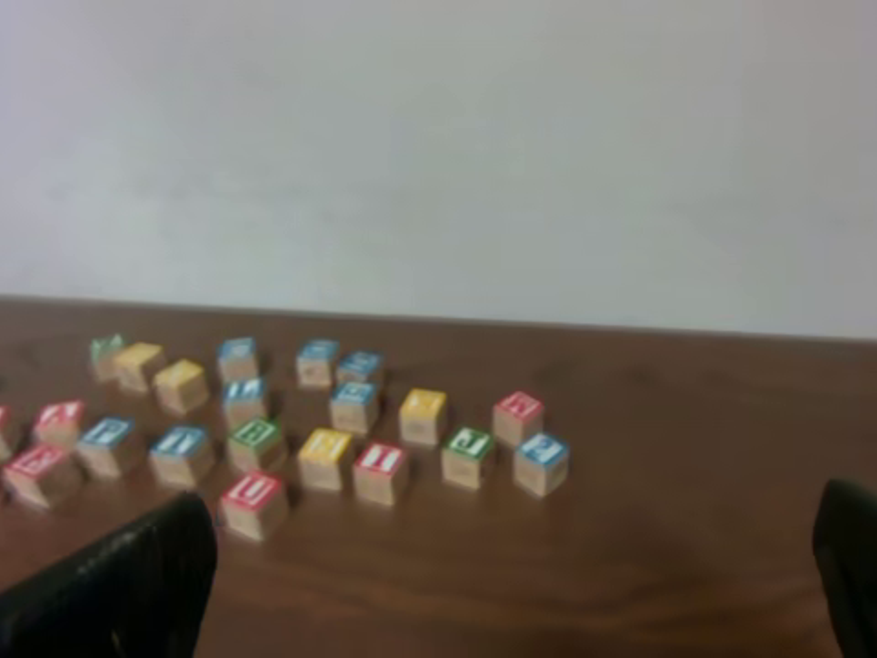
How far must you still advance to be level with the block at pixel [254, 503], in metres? 0.231
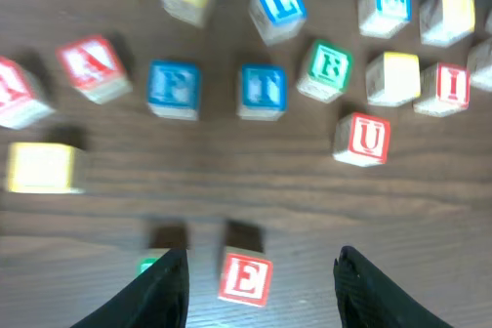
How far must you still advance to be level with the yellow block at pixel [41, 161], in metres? 0.097
